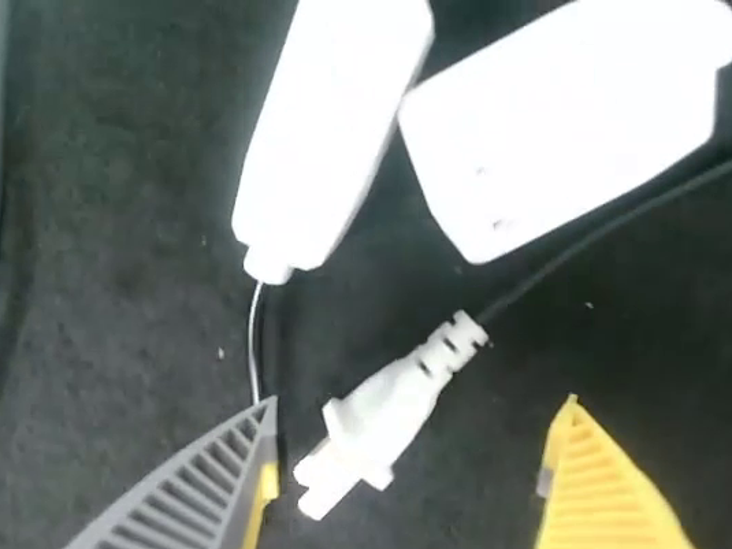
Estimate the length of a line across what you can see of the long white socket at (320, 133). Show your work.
Real span: about 2.3 cm
Opposite edges: (260, 112), (382, 155)
Span in the image = sqrt((382 - 260)^2 + (155 - 112)^2) = 129 px
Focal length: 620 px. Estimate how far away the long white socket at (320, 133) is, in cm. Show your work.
Distance = focal length * real span / span in the image = 620 * 2.3 / 129 = 11.1 cm
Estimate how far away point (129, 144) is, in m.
0.141
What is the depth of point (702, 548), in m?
0.137
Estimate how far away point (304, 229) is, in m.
0.112
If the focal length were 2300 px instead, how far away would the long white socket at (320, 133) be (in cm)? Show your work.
Distance = focal length * real span / span in the image = 2300 * 2.3 / 129 = 41.0 cm
